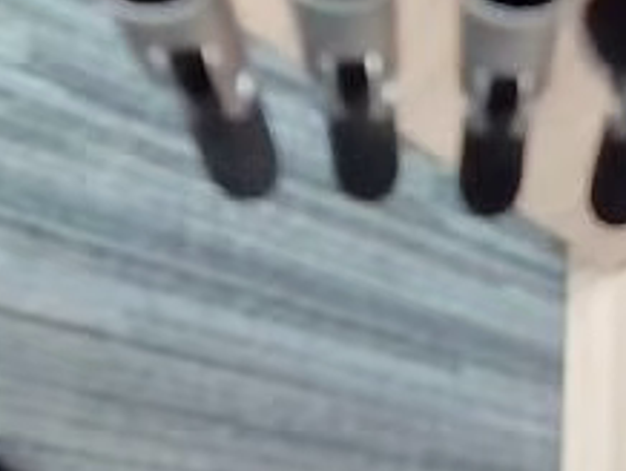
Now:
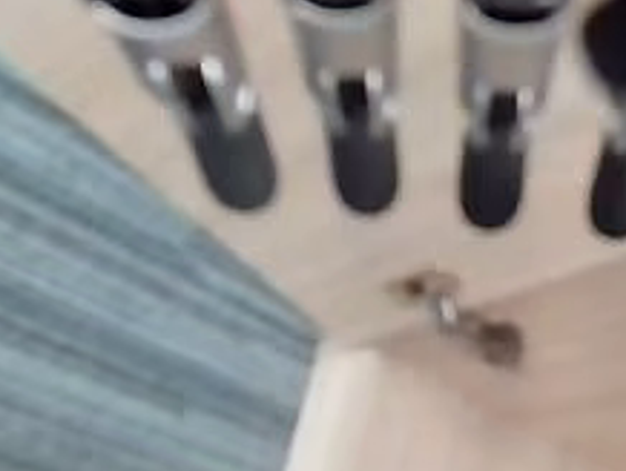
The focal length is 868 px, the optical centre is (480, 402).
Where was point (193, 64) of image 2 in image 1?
on the gripper
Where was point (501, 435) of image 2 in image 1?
out of view
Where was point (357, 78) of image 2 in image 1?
on the gripper
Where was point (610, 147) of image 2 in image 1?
on the gripper
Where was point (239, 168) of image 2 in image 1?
on the gripper
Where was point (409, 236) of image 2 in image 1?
out of view
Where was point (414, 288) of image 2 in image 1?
out of view
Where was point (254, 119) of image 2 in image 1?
on the gripper
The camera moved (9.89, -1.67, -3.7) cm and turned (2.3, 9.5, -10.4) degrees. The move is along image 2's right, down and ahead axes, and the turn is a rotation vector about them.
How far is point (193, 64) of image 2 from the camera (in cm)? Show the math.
In image 1: it moves with the camera, so can't triangulate
Estimated depth: about 11.1 cm
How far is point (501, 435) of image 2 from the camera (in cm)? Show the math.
In image 1: out of view, so can't triangulate
Estimated depth: about 69.8 cm
